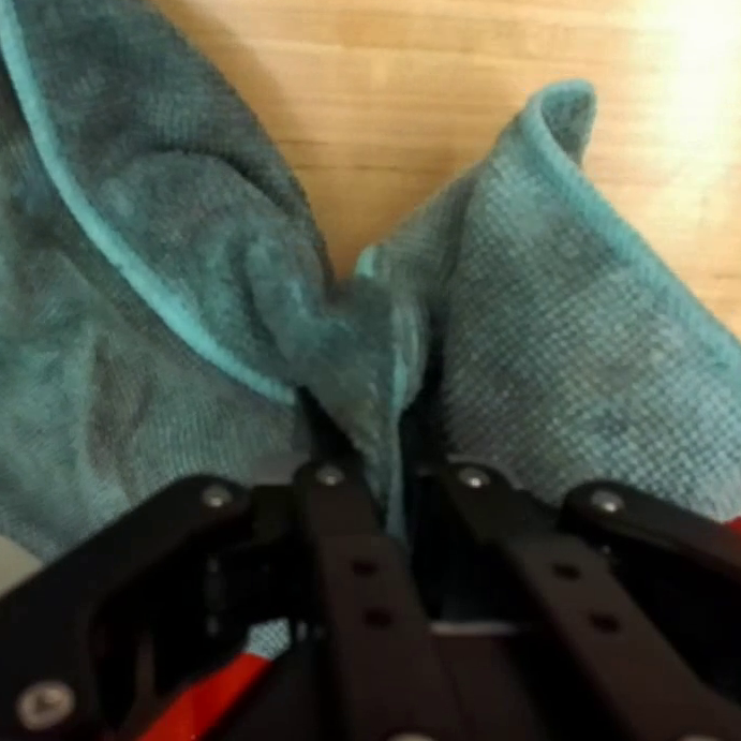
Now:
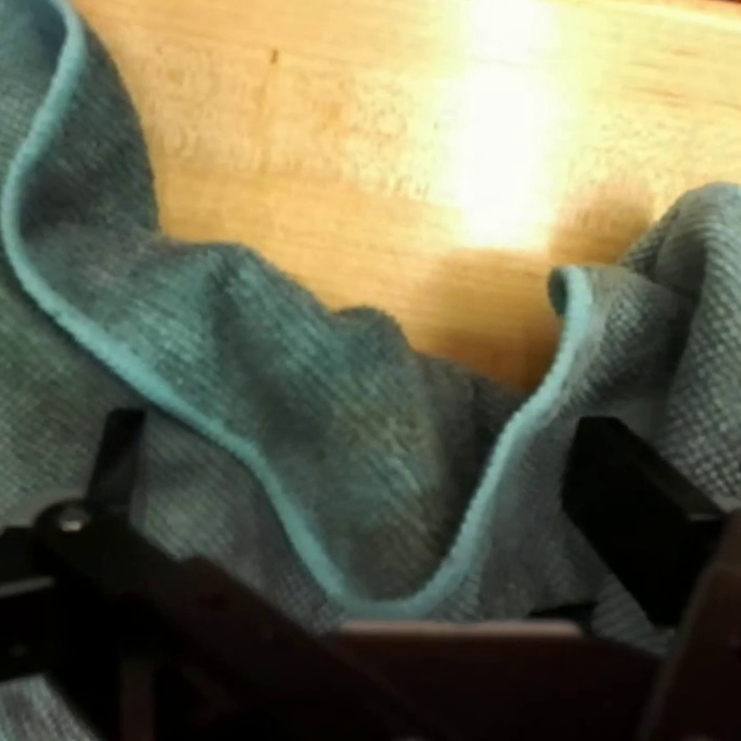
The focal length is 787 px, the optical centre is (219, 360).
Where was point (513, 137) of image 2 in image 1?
out of view
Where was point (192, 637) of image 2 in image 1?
on the gripper
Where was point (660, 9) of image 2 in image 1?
out of view
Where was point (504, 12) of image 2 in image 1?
out of view
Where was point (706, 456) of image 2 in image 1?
moved
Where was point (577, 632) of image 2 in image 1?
on the gripper
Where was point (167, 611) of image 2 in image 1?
on the gripper
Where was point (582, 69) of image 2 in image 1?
out of view
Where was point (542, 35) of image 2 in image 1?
out of view
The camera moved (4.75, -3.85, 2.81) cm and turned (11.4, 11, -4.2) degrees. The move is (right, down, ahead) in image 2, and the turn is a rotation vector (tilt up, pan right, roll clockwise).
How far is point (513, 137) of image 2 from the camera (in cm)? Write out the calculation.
Same point in image 1: out of view, so can't triangulate
Estimated depth ≈ 17.2 cm
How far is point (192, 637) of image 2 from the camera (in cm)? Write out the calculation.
Same point in image 1: it moves with the camera, so can't triangulate
Estimated depth ≈ 8.3 cm
